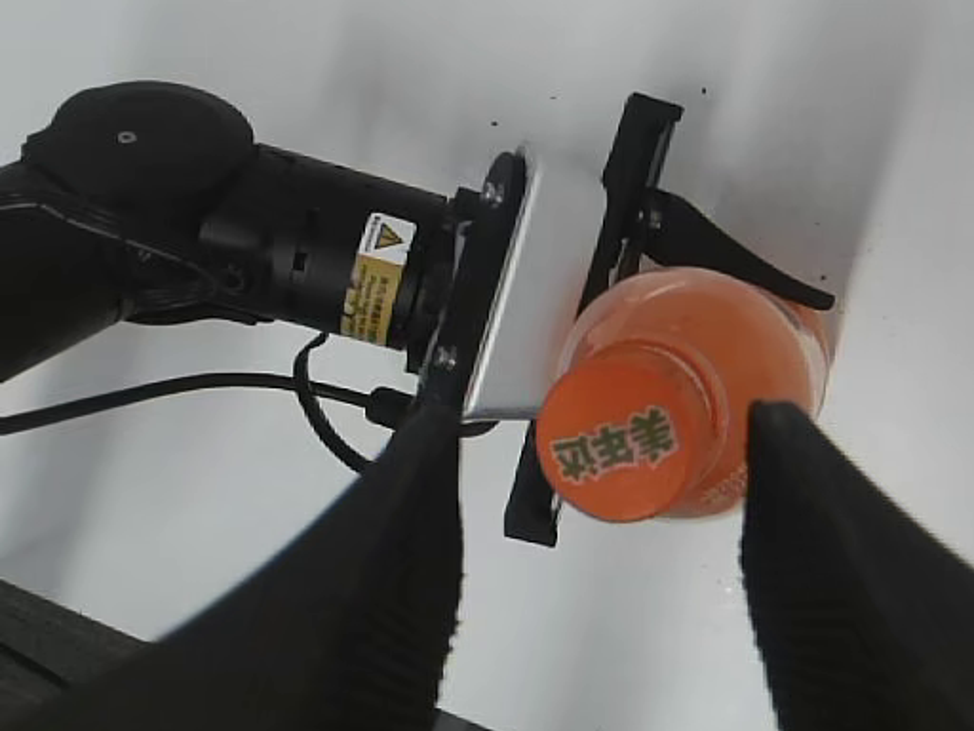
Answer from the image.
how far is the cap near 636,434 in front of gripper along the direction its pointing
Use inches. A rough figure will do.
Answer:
1 in
